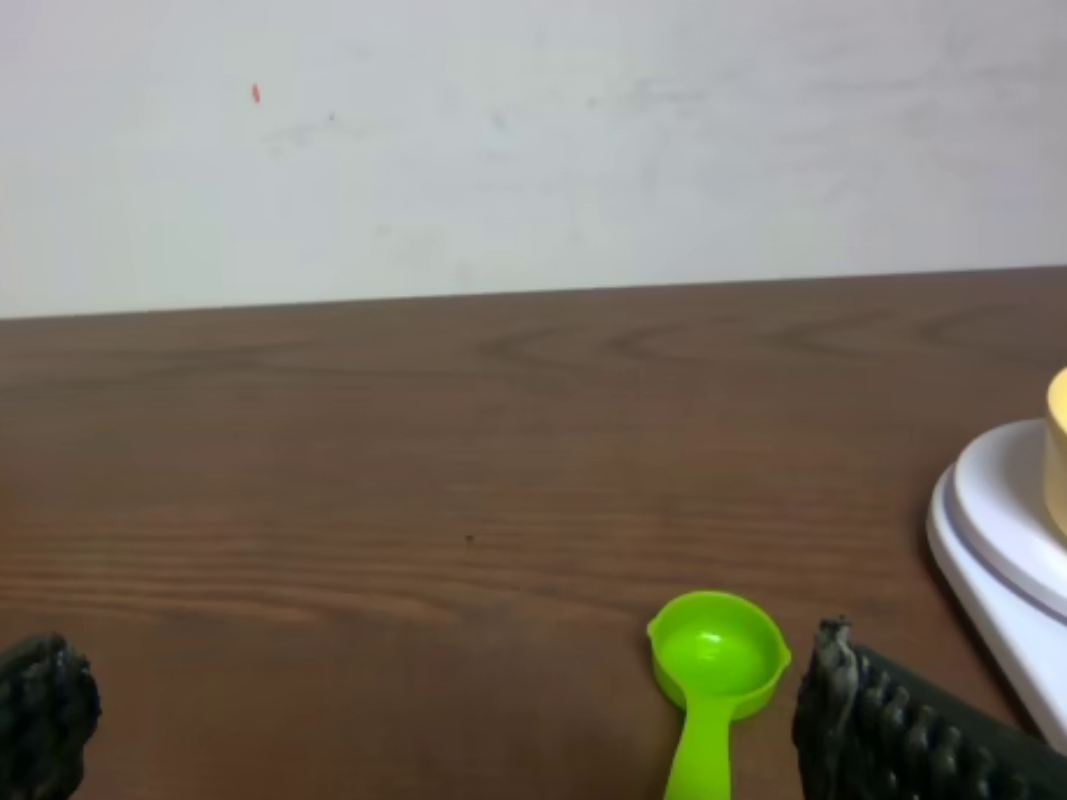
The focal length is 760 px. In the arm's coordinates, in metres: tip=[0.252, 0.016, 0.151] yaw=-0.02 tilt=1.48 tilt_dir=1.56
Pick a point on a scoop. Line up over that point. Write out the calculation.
Scoop: at (720, 657)
Spot straight below the gripper: below the image
Gap right in the image: about 0.087 m
Gap up in the image: about 0.128 m
Image right, in the arm's axes = (cos(yaw), sin(yaw)) = (cos(-0.02), sin(-0.02)) = (1.000, -0.020)
Image up, in the arm's axes = (-sin(yaw), cos(yaw)) = (0.020, 1.000)
Move = gap right * image right + gap up * image up = 0.087 * (1.000, -0.020) + 0.128 * (0.020, 1.000) = (0.090, 0.126) m
New position = tip + move = (0.252, 0.016) + (0.090, 0.126) = (0.342, 0.142) m
Length of the move = sqrt(0.090^2 + 0.126^2) = 0.155 m
Lined up before the move (within 0.02 m)? 0.155 >= 0.02, so no
